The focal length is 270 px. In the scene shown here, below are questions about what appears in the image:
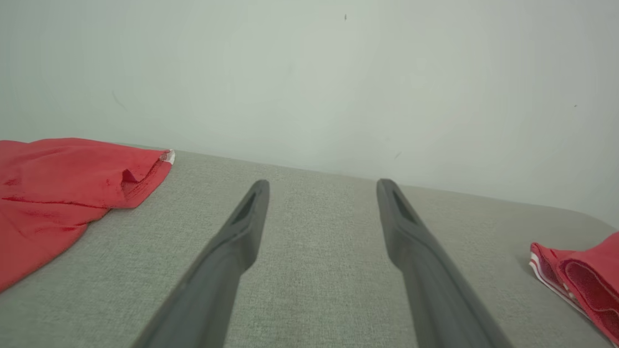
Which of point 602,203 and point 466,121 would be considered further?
point 602,203

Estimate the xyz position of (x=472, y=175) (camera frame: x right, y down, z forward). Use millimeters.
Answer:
(403, 3, 635)

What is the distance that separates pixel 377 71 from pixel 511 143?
0.376 meters

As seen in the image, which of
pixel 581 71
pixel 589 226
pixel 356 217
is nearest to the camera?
pixel 356 217

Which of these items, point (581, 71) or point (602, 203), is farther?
point (602, 203)

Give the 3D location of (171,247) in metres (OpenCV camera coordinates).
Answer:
(-0.121, 0.065, 0.236)

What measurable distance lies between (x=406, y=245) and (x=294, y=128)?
1.673 ft

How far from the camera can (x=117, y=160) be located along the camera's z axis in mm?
306

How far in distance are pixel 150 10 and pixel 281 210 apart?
0.443m

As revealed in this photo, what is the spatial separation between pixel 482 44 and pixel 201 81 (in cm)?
56.0

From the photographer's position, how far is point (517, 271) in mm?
286

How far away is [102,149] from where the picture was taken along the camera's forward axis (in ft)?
1.037

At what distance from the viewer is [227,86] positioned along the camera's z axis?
1.732 feet

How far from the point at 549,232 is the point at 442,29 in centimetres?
40.6

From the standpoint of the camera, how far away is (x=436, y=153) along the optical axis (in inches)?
23.88

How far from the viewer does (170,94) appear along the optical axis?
1.738 feet

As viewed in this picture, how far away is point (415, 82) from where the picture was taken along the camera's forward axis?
1.770ft

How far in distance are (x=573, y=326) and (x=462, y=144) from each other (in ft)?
1.453

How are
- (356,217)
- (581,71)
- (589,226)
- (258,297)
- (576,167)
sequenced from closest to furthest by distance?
(258,297), (356,217), (589,226), (581,71), (576,167)

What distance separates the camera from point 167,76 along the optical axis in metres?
0.517

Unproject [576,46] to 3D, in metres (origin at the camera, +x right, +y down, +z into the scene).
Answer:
(0.569, -0.273, 0.523)

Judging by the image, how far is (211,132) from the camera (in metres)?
0.563

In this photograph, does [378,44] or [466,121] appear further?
[466,121]
